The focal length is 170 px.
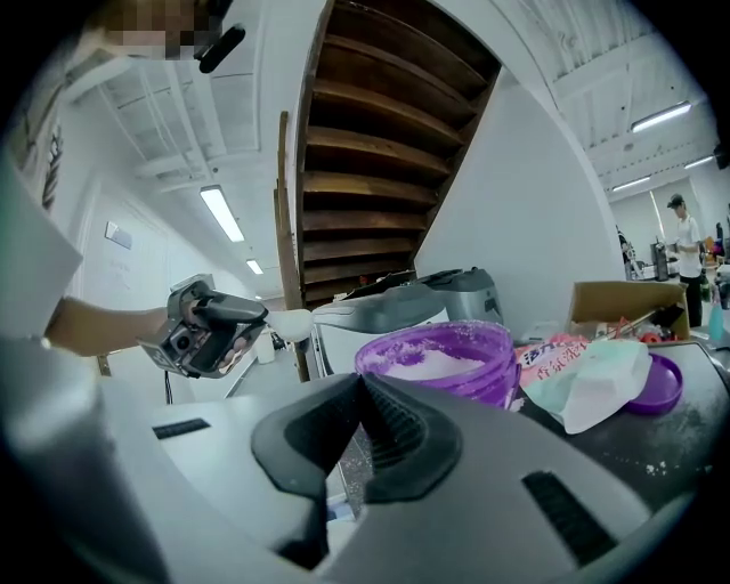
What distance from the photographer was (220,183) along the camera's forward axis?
1374mm

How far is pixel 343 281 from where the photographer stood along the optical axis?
6.111ft

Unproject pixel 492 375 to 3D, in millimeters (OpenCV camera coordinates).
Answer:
(90, 62, 100)

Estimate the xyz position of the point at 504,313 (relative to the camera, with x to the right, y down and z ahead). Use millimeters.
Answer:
(1070, 179, 1113)

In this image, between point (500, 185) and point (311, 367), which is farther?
point (500, 185)

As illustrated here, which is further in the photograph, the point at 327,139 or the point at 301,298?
the point at 301,298

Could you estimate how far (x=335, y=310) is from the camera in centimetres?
60.7

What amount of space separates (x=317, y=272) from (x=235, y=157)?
1413mm

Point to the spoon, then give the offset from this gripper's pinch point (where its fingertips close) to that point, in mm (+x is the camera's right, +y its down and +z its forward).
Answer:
(290, 324), offset (-80, -14, 78)

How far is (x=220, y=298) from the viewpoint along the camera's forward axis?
191mm

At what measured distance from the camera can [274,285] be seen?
4.142 metres

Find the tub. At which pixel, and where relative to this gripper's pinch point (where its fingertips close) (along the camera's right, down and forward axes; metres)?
[439, 354], offset (0.118, 0.045, 0.134)

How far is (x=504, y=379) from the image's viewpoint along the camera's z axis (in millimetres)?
101

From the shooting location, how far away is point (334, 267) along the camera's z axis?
65.91 inches

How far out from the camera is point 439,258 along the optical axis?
159.0 centimetres

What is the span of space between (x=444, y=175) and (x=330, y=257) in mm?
1209

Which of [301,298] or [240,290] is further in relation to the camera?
[240,290]

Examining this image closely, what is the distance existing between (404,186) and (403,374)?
1440mm

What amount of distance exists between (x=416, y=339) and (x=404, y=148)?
133.3 centimetres
